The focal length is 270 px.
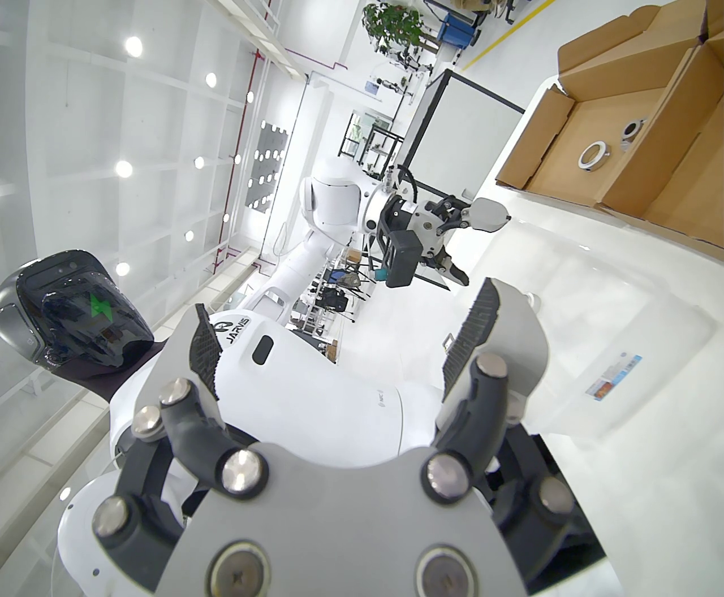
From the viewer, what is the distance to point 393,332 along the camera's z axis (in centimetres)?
345.1

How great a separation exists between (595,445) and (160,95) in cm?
532.7

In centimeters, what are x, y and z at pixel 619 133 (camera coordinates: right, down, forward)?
(44.2, -25.3, 39.1)

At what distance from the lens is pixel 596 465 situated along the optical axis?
281 mm

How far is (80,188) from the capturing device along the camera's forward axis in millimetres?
3142

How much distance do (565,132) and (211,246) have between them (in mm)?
6911

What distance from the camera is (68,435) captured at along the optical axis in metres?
3.582

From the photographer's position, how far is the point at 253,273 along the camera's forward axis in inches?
263.88

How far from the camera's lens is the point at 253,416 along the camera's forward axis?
0.362 metres

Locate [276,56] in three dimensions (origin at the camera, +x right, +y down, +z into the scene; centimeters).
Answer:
(-138.9, -471.5, 527.4)

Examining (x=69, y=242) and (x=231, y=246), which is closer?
(x=69, y=242)

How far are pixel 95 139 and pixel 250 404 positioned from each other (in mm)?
4399

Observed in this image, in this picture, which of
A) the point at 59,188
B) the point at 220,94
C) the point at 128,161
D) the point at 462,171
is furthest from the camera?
the point at 220,94

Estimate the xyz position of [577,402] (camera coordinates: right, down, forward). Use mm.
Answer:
(231, 112, 255)

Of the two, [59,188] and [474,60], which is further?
[474,60]

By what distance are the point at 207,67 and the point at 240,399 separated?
583.0cm

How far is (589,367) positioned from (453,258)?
0.636 m

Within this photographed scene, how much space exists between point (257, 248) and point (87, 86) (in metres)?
4.253

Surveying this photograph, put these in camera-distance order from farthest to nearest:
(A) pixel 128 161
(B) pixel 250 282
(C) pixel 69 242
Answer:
(B) pixel 250 282
(A) pixel 128 161
(C) pixel 69 242

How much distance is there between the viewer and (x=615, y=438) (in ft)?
0.891

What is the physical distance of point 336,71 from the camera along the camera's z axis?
18.180 ft

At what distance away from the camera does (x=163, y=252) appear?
4979 mm

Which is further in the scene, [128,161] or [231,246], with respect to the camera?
[231,246]
